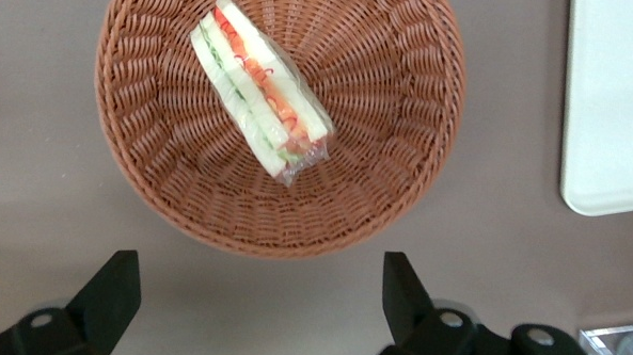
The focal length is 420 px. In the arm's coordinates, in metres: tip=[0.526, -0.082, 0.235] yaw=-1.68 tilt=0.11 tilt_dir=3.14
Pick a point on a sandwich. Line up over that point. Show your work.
Sandwich: pixel (259, 90)
Where the gripper would land: (273, 164)
Gap right in the image ~ -0.010 m
Gap up in the image ~ 0.042 m
Image right, in the arm's axes = (cos(yaw), sin(yaw)) = (cos(-1.68), sin(-1.68)) = (-0.109, -0.994)
Image up, in the arm's axes = (-sin(yaw), cos(yaw)) = (0.994, -0.109)
Move = gap right * image right + gap up * image up = -0.010 * (-0.109, -0.994) + 0.042 * (0.994, -0.109) = (0.043, 0.005) m
New position = tip + move = (0.526, -0.082) + (0.043, 0.005) = (0.569, -0.077) m
Length of the move = sqrt(0.043**2 + 0.005**2) = 0.043 m
Lined up before the move (within 0.02 m)? 0.043 >= 0.02, so no
